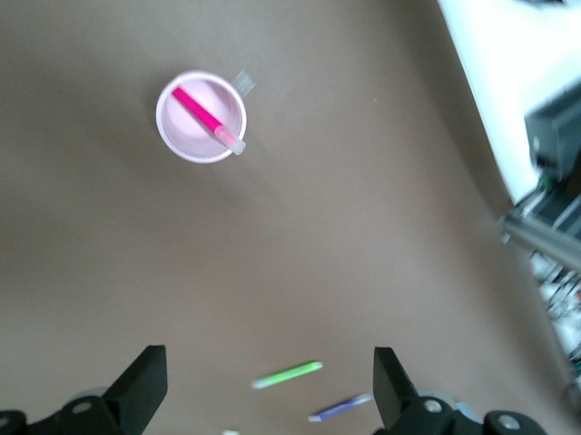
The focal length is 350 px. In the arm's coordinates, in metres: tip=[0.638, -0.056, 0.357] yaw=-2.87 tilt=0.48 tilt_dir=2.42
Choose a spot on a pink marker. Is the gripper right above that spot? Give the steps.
Pink marker: pixel (191, 104)
Where the gripper would land: (213, 157)
Error right in the picture ≈ -0.017 m
Error up in the picture ≈ 0.063 m
Picture right, in the arm's axes = (cos(yaw), sin(yaw)) = (cos(-2.87), sin(-2.87)) = (-0.963, -0.268)
Picture up, in the arm's axes = (-sin(yaw), cos(yaw)) = (0.268, -0.963)
Move = error right · picture right + error up · picture up = -0.017 · (-0.963, -0.268) + 0.063 · (0.268, -0.963) = (0.033, -0.056) m
Target = tip + move = (0.638, -0.056) + (0.033, -0.056) = (0.671, -0.112) m
Length of the move = √(0.033² + (-0.056)²) = 0.065 m
Lined up (within 0.02 m)? 0.065 ≥ 0.02, so no
